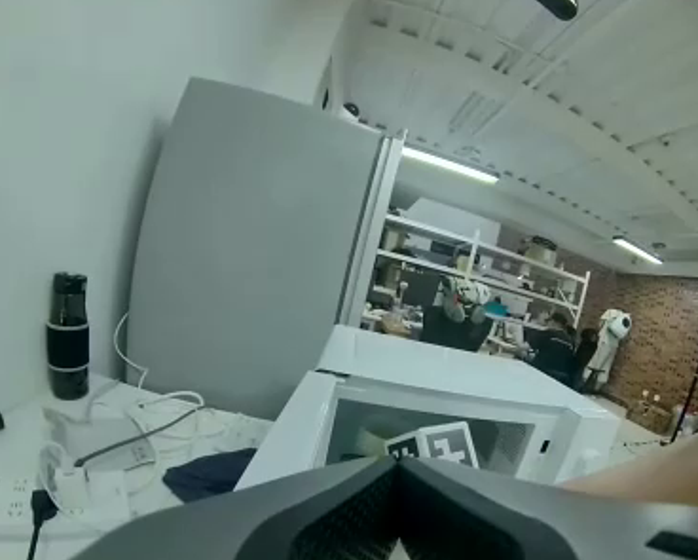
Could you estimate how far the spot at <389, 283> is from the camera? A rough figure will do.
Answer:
130 inches
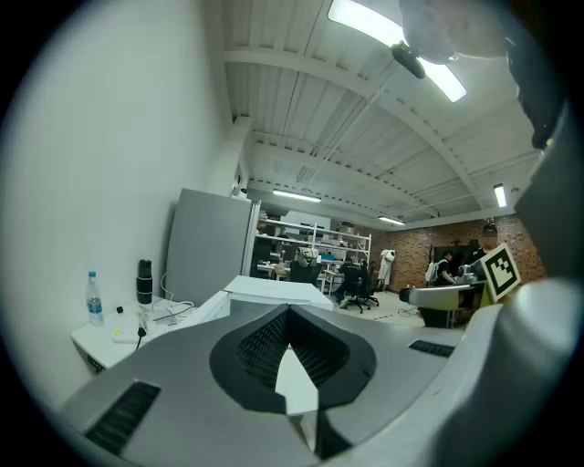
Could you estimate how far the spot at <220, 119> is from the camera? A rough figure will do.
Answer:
44 inches
